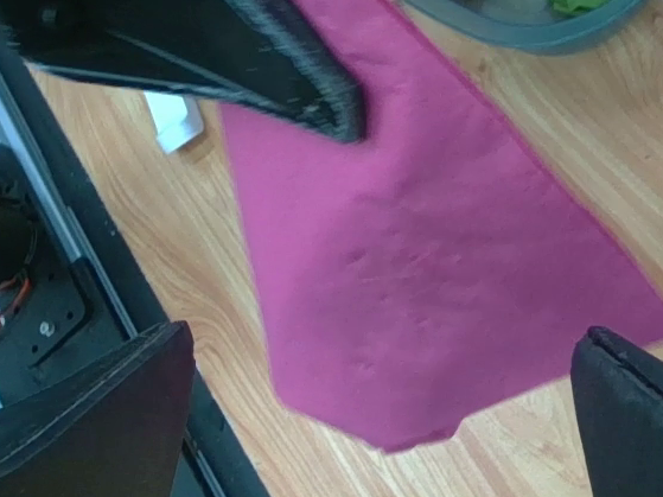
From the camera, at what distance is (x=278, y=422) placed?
19.70 inches

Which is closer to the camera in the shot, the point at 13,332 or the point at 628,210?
the point at 628,210

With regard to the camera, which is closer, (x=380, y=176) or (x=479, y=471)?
(x=380, y=176)

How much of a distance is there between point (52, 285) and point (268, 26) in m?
0.53

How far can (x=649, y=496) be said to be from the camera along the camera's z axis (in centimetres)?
10.1

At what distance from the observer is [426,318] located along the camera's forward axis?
167mm

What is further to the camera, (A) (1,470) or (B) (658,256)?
(B) (658,256)

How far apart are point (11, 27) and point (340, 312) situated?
9.1 centimetres

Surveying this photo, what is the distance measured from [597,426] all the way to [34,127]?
0.65 meters

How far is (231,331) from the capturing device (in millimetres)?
535

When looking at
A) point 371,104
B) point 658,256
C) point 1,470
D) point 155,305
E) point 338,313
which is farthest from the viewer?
point 155,305

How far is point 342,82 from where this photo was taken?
13.2cm

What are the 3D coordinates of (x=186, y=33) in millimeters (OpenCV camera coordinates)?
(-27, -41, 148)

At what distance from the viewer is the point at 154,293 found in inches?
22.63

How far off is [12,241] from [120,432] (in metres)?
0.54

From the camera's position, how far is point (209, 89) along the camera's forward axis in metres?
0.15

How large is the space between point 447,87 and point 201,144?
47.5cm

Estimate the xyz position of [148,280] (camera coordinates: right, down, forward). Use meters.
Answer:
(-0.135, 0.024, 0.580)

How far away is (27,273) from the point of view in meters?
0.62

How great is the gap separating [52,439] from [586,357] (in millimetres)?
88

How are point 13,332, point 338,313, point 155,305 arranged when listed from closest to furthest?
point 338,313 < point 155,305 < point 13,332

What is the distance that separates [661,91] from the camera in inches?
17.22

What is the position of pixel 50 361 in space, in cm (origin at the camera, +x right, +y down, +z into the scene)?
(-21.3, 8.6, 59.6)
